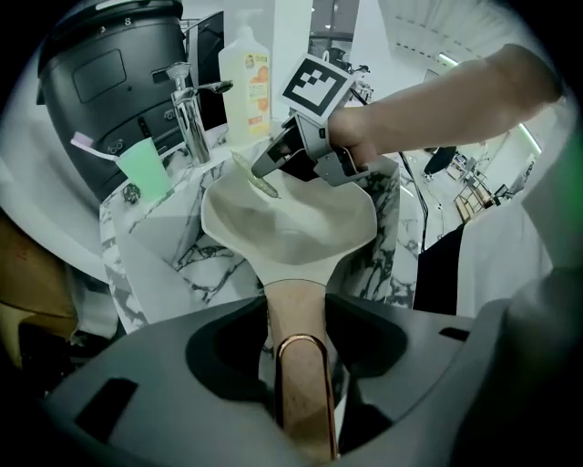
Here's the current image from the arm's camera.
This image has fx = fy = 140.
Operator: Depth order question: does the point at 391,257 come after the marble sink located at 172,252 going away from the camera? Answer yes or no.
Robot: no
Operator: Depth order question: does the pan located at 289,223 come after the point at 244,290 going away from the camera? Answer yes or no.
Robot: yes
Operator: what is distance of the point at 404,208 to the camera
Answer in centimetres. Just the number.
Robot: 14.7
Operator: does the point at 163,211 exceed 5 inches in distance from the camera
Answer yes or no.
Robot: yes
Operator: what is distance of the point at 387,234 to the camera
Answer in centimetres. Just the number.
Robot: 14.9
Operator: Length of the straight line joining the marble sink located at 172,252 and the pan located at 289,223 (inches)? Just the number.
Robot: 10.6
